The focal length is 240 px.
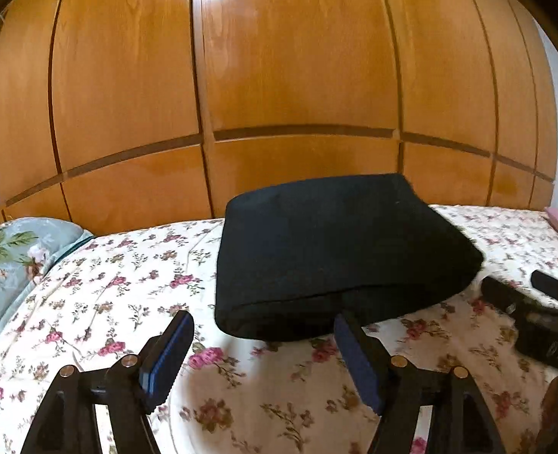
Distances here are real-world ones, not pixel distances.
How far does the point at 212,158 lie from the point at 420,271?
14.67 inches

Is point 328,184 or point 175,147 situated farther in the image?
point 175,147

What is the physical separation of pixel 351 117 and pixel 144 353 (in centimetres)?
45.0

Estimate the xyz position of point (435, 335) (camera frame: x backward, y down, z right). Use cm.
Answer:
(-15.9, 9.2, 14.4)

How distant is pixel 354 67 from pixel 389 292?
1.299 feet

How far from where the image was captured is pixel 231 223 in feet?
0.79

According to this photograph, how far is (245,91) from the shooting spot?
35.8 cm

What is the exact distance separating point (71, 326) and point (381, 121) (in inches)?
23.03

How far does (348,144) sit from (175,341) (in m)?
0.42

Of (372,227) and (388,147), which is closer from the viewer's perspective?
(372,227)

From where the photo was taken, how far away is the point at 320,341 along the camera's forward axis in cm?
17.1

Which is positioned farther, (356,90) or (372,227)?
(356,90)

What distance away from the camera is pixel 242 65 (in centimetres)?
33.6

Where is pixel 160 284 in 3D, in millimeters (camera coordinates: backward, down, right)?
(-246, 67, -140)

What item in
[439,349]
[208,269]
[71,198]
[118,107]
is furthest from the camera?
[71,198]

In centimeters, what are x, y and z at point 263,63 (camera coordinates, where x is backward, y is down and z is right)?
(-33.7, -28.7, -2.2)

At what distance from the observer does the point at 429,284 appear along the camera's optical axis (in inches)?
6.57

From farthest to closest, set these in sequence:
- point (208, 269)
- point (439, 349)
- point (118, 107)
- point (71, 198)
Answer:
point (71, 198), point (118, 107), point (208, 269), point (439, 349)

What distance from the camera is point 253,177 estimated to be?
1.398ft

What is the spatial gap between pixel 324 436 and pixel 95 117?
1.922 feet

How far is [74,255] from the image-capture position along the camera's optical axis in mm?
308

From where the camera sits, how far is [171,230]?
1.227 feet

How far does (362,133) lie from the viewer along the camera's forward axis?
404 mm
